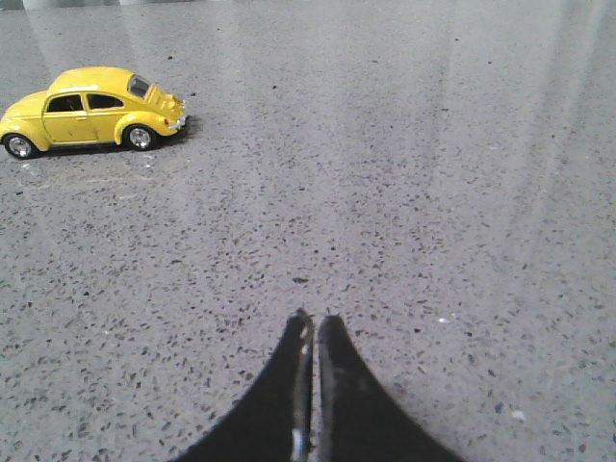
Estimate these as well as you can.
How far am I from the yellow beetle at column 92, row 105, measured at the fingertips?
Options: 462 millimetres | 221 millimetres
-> 221 millimetres
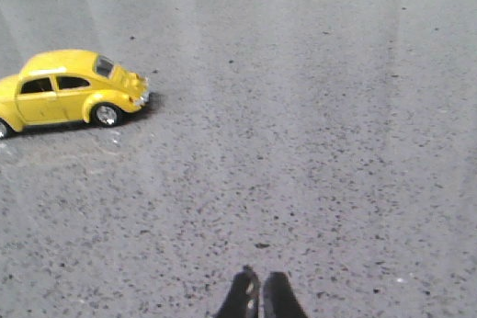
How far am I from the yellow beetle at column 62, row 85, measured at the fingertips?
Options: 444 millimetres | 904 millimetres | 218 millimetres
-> 218 millimetres
